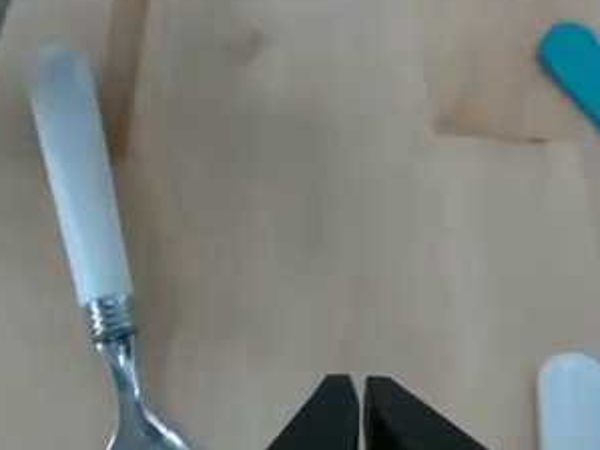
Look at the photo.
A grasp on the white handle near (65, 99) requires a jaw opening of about 1.5cm.
